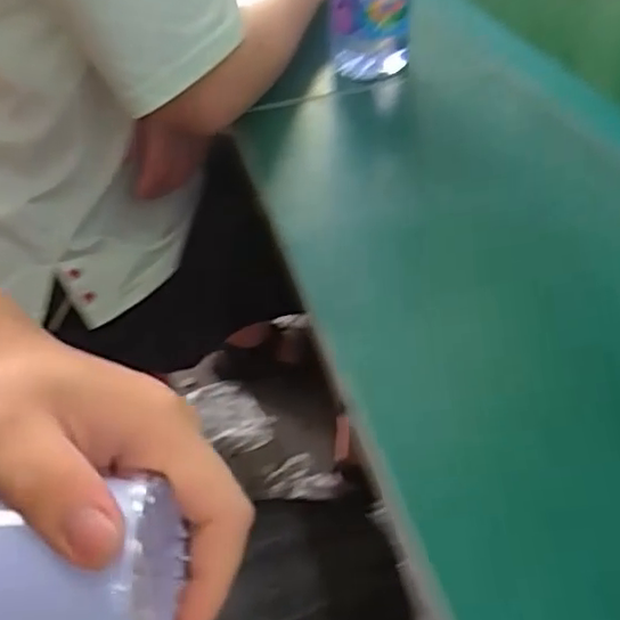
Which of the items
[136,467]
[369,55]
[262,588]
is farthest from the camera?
[369,55]

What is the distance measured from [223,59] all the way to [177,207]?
21.0 cm

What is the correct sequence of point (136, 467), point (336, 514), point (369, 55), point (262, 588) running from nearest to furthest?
point (136, 467) → point (262, 588) → point (336, 514) → point (369, 55)

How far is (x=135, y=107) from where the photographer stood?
0.446 m

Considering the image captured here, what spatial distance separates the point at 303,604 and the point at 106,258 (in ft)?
1.066

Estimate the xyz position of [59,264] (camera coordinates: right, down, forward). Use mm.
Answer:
(-221, -41, 585)

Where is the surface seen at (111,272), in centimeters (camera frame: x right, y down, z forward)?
(-17.9, -3.5, 59.8)

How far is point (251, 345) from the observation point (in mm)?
1272

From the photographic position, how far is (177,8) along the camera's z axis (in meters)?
0.433

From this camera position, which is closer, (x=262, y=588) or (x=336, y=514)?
(x=262, y=588)

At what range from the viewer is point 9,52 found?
0.496 metres

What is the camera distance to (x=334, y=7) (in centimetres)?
55.0

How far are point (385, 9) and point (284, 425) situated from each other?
82.1 centimetres

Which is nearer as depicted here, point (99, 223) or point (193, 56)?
point (193, 56)

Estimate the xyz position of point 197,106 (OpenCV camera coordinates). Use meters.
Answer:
(-0.084, -0.153, 0.486)

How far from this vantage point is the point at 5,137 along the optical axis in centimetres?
54.0

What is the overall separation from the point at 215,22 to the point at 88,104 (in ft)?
0.426

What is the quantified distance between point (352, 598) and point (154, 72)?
37.7 centimetres

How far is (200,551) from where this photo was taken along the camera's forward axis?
237 millimetres

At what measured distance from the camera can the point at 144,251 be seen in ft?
2.000

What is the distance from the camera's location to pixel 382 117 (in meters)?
0.581

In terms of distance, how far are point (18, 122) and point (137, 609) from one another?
43.6cm

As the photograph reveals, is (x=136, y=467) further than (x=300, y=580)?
No
